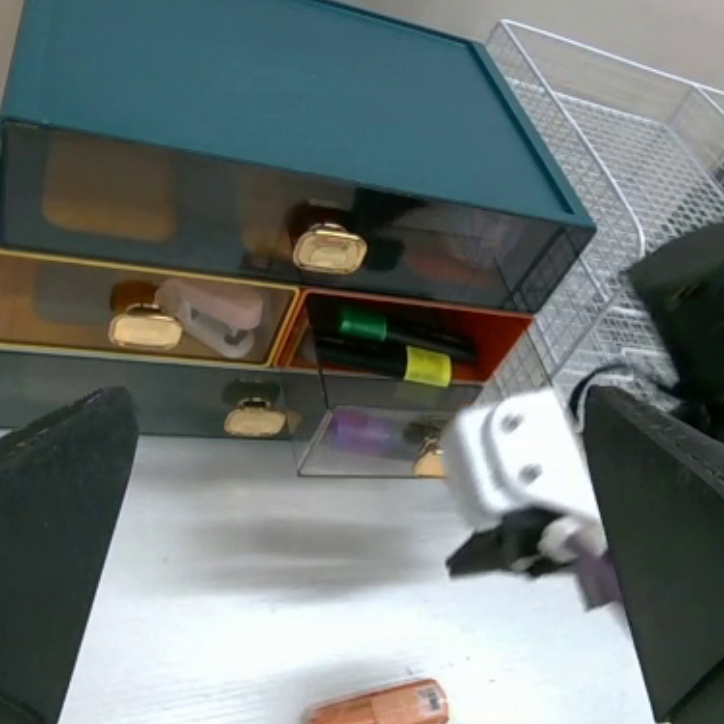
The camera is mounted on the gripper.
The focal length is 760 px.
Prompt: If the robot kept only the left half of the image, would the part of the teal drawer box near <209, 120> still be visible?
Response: Yes.

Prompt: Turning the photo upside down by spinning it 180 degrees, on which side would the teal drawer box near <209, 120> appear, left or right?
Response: Right.

